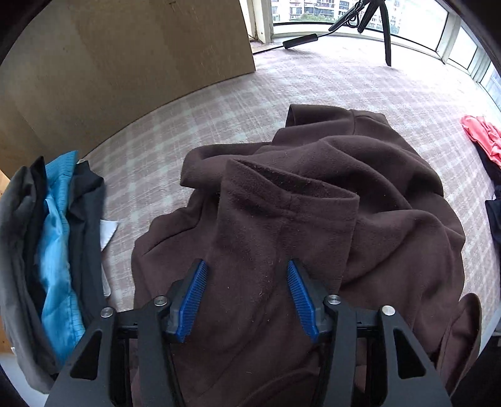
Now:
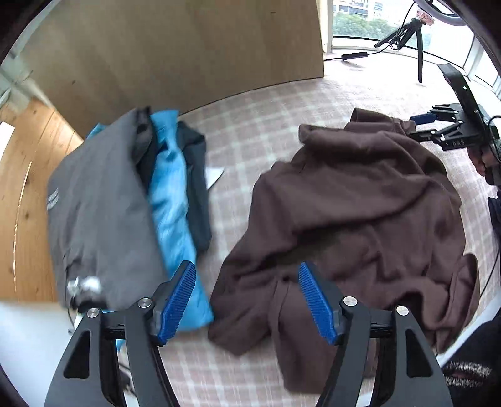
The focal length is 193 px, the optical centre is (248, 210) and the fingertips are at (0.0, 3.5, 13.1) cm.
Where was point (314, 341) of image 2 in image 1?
out of view
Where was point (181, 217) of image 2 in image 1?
[64, 297]
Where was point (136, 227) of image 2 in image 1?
[11, 323]
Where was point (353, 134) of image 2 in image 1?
[282, 150]
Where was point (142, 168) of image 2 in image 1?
[27, 239]
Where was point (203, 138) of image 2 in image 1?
[101, 181]
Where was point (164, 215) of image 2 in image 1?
[45, 299]
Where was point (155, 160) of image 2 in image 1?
[43, 224]
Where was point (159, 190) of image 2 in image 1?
[45, 264]
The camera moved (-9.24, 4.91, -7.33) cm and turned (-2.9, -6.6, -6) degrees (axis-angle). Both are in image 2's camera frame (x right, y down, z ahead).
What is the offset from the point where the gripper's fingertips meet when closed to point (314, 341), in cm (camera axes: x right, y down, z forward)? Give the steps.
In image 1: out of view, so can't triangulate
Estimated depth ≈ 16.1 cm
Right of the camera ≈ 7.0 cm
Down from the camera ≈ 13.8 cm
From the fingertips = (right, down, depth) - fingertips = (7.0, 13.8, 16.1) - (0.0, 3.5, 13.1) = (7.0, 10.3, 3.0) cm
Between the fingers? no
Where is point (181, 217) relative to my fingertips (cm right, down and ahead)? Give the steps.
In image 1: (64, 297)
Lens distortion: too large to triangulate
Estimated depth ≈ 19.5 cm
Right of the camera ≈ -7.1 cm
Down from the camera ≈ 0.7 cm
From the fingertips = (right, down, depth) - fingertips = (-7.1, 0.7, 19.5) - (0.0, 3.5, 13.1) = (-7.1, -2.8, 6.4) cm
Between the fingers? no
